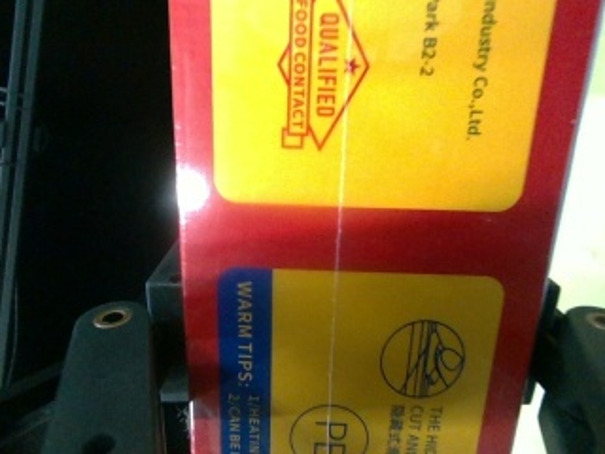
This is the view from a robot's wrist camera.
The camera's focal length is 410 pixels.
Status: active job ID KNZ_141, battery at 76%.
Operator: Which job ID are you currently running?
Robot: KNZ_141
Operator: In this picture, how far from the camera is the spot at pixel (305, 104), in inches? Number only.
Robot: 2.4
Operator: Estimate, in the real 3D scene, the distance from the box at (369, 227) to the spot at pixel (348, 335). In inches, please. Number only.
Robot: 0.8
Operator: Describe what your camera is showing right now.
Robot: A red and yellow printed package sits between two dark gripper fingers, with a dark area on the left and a bright patch on the right.
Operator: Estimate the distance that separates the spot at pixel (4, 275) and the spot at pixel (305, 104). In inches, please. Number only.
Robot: 35.5
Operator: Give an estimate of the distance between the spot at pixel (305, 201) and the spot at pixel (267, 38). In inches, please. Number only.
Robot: 1.0
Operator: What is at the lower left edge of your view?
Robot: A dark gripper finger
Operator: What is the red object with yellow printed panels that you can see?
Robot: It is a box, apparently packaging for a food-contact product.
